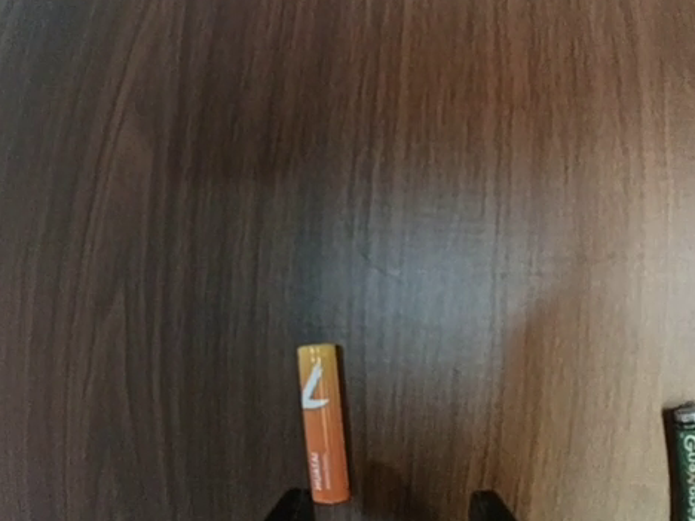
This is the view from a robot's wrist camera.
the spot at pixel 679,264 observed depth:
4.4 inches.
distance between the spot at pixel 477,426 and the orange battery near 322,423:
1.6 inches.
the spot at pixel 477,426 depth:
4.8 inches.
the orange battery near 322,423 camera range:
5.0 inches.
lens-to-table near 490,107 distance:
5.3 inches.
